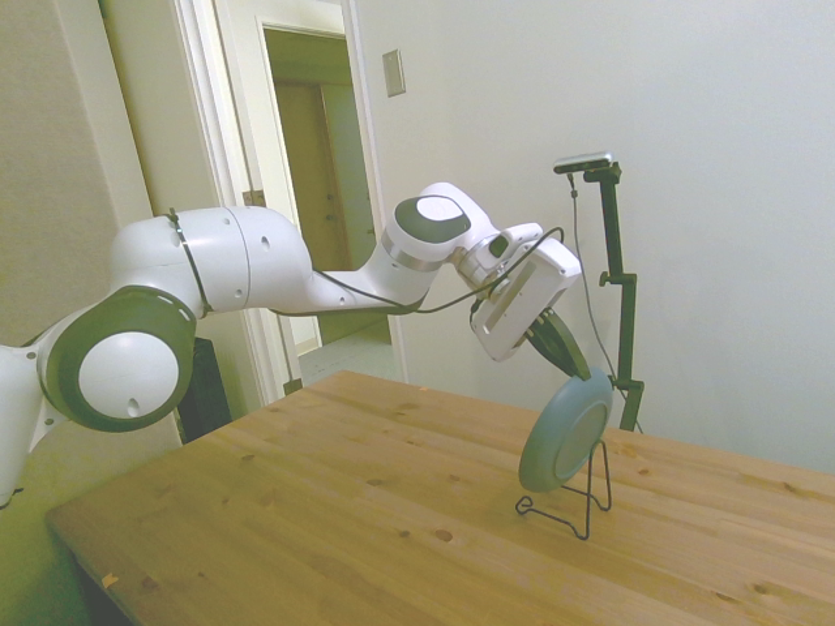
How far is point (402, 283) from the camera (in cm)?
69.7
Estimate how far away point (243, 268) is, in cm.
50.9
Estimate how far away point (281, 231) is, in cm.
53.7
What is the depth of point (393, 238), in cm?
66.2
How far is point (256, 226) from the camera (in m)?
0.521
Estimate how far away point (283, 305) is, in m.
0.600
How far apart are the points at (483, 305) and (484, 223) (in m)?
0.116
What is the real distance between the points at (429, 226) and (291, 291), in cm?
19.2
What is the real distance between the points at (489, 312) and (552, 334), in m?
0.105
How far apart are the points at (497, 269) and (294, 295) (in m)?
0.269
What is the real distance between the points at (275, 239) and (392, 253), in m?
0.183
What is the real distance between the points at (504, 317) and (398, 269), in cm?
16.0
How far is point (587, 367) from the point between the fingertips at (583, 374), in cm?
1.1
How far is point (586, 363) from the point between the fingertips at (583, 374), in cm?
1.5
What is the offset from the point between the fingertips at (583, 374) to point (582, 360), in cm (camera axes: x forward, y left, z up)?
0.0, 0.2, 1.8
